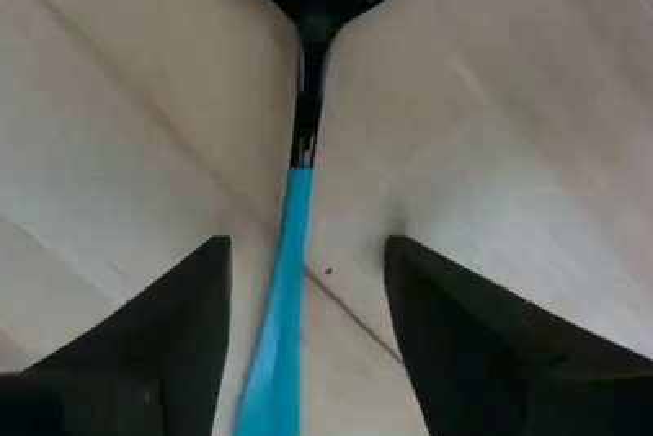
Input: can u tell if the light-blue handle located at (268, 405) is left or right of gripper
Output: Left.
